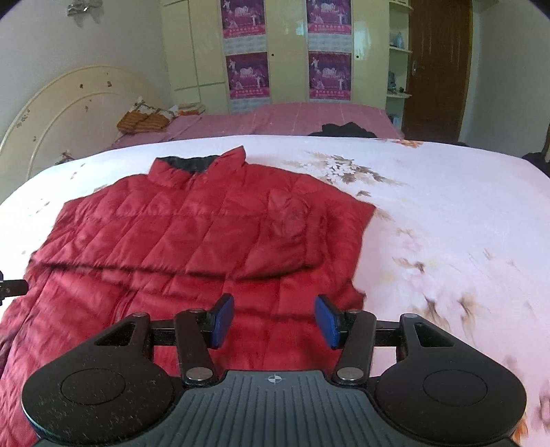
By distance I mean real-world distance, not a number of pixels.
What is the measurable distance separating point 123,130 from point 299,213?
1806 millimetres

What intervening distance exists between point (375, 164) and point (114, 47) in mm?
1958

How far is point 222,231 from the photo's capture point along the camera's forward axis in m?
0.267

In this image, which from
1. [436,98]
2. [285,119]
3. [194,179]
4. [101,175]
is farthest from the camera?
[436,98]

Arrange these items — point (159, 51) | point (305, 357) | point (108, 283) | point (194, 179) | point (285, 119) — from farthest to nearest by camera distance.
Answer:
1. point (159, 51)
2. point (285, 119)
3. point (194, 179)
4. point (108, 283)
5. point (305, 357)

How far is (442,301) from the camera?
0.215 m

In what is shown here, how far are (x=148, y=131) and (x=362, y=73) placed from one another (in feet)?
6.065

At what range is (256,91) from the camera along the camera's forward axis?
2096 mm

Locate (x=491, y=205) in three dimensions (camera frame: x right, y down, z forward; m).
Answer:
(0.373, -0.053, 0.325)

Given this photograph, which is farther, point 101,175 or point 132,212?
point 101,175

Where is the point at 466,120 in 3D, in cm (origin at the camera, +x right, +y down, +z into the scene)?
(230.0, -140.5, 222.0)

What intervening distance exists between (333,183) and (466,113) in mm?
3135

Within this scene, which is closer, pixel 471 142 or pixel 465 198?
pixel 465 198

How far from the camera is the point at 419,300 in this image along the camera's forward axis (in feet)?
0.722

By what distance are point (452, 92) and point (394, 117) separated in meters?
0.856

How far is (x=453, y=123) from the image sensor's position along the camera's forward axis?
229.7 cm

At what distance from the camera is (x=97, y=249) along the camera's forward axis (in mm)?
252

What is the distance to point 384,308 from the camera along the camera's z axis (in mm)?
219

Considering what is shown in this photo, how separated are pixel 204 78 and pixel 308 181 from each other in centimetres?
230.4

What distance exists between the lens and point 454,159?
18.11 inches

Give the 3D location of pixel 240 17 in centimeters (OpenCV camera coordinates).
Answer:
(-31.3, -190.8, 160.4)

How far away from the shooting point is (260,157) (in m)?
0.468

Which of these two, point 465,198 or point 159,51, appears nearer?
point 465,198
